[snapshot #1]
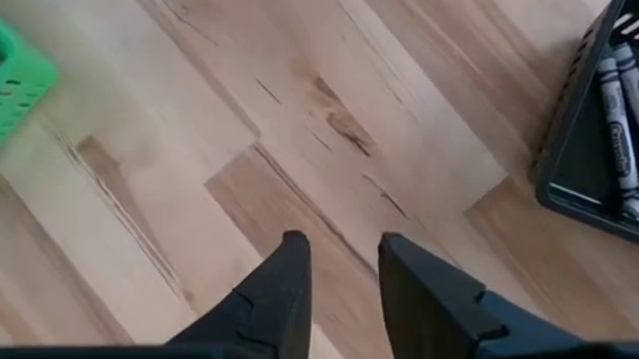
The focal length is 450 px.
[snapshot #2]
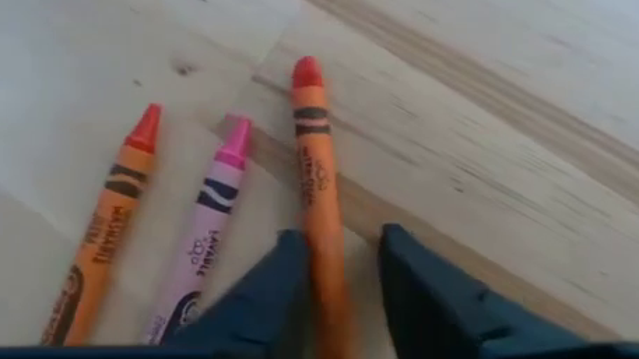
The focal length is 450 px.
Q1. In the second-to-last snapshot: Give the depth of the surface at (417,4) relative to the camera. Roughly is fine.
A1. 244 millimeters

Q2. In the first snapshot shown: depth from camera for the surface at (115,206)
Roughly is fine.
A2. 254 millimeters

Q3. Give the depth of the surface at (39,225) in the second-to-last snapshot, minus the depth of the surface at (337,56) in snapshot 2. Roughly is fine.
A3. 147 millimeters

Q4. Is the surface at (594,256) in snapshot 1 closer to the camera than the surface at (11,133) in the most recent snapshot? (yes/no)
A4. no

